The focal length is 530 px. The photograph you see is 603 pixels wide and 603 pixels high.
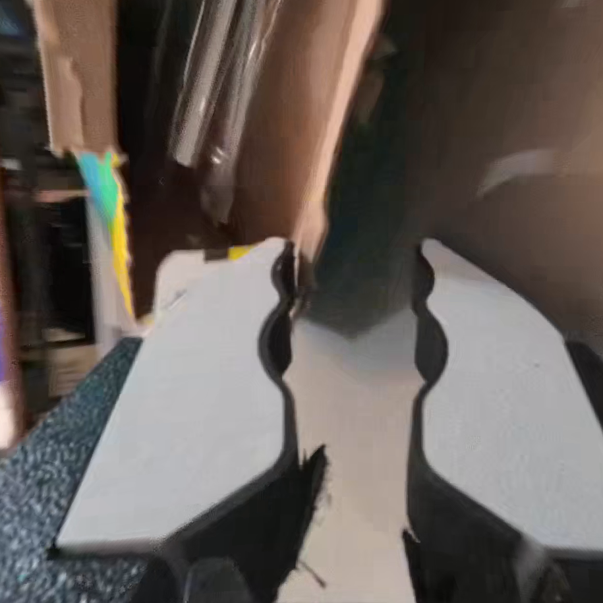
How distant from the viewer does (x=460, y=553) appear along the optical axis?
0.07 metres

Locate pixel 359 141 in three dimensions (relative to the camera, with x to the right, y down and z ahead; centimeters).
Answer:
(2.0, -5.2, 16.9)

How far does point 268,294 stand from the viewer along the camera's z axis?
0.347 feet

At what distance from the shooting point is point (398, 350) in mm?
162

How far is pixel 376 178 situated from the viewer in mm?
163

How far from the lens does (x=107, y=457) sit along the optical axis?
0.08m

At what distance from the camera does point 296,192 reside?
0.639 ft

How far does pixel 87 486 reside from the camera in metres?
0.07

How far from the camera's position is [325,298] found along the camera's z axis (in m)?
0.20

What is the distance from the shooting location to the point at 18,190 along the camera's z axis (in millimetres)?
1644
